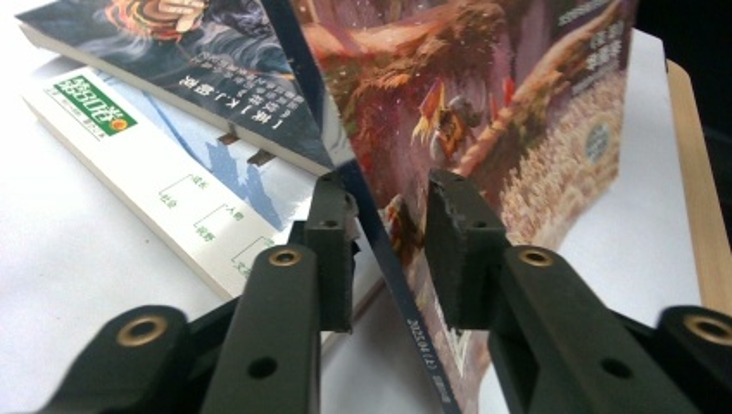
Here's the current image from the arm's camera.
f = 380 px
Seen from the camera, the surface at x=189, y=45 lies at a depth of 202 millimetres.
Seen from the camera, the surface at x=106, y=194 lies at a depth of 171 millimetres.
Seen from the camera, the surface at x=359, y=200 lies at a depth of 93 millimetres.
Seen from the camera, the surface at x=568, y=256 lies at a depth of 199 millimetres.
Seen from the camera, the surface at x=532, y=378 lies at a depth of 65 millimetres.
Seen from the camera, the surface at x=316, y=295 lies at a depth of 66 millimetres.
